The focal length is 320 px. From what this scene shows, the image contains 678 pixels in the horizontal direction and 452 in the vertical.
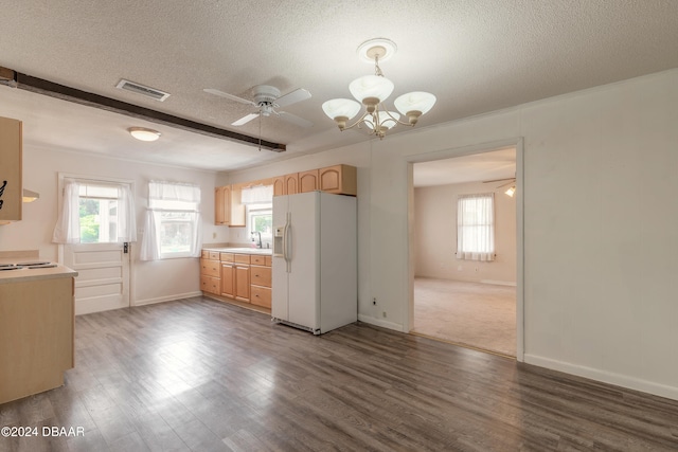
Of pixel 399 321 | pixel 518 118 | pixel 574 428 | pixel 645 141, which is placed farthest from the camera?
pixel 399 321

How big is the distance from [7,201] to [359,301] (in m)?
3.74

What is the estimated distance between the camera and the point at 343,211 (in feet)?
14.1

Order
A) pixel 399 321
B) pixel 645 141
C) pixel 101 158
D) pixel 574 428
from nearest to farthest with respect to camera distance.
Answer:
pixel 574 428
pixel 645 141
pixel 399 321
pixel 101 158

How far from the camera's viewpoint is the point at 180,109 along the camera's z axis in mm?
3248

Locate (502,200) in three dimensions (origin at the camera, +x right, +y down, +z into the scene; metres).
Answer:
(3.91, -0.61, 7.57)

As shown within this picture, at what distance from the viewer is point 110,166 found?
17.3 ft

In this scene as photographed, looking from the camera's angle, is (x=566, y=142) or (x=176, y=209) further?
(x=176, y=209)

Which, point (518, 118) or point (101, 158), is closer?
point (518, 118)

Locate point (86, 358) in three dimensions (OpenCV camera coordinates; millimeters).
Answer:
(-2565, 1345, 3217)

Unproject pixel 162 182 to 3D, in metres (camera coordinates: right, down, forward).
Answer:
(-3.21, -0.79, 5.77)

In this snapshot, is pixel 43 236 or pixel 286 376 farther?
pixel 43 236

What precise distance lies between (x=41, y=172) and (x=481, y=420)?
625 cm

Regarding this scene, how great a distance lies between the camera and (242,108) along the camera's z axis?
10.6 ft

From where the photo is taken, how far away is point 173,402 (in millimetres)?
2381

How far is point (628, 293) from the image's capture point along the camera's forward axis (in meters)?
2.62

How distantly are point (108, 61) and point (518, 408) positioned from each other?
12.8ft

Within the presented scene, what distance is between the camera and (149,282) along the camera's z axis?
5.65 meters

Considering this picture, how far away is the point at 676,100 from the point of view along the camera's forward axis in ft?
7.97

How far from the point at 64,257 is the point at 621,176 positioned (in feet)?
22.8

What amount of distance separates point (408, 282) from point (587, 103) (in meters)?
2.51

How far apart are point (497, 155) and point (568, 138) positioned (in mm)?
2462

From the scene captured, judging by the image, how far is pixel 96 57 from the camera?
2.26 meters
